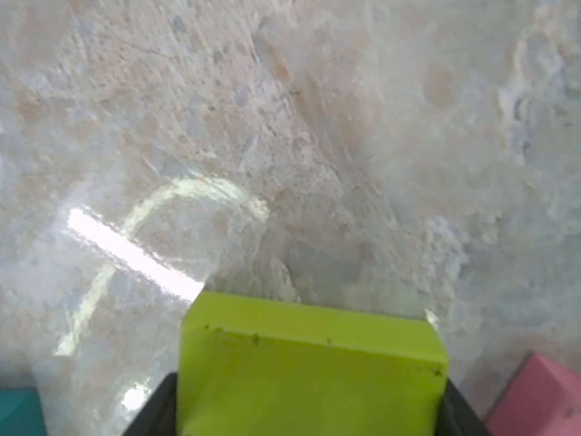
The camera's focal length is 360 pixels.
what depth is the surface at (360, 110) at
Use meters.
0.085 meters.
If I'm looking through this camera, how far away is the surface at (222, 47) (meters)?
0.084 meters.
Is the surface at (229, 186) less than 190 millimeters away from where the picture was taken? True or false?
True.
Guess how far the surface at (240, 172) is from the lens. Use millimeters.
91 millimeters.
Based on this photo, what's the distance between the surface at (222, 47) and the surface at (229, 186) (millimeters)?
31 millimeters.
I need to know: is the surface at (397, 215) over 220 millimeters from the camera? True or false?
False.
